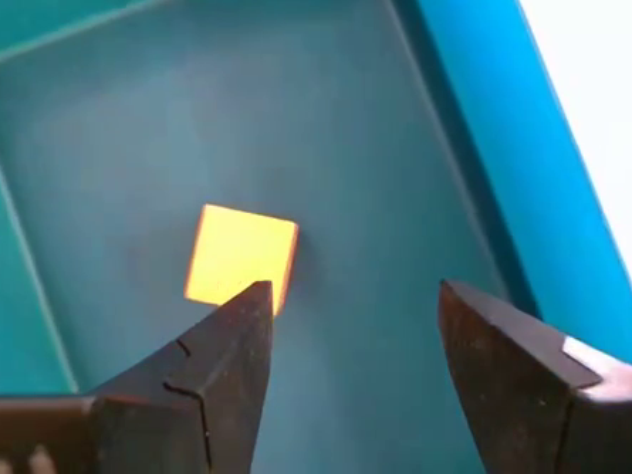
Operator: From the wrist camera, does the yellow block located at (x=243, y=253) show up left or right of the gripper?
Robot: left
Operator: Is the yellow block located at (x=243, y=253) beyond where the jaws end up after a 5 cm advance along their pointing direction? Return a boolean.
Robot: false
